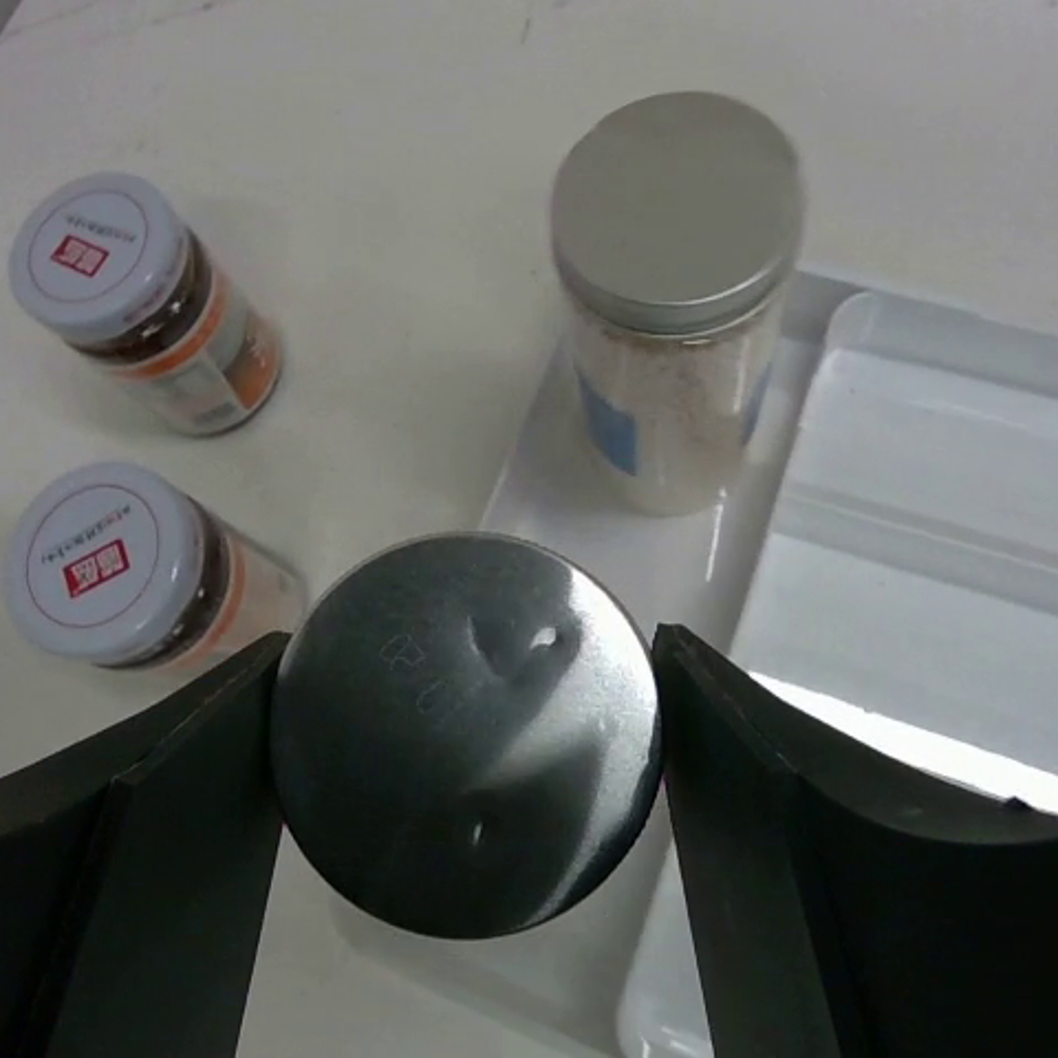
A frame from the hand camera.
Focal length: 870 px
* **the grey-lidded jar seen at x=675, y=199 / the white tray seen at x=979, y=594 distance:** 19 cm
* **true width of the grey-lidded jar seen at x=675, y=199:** 5 cm
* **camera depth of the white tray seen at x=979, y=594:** 30 cm
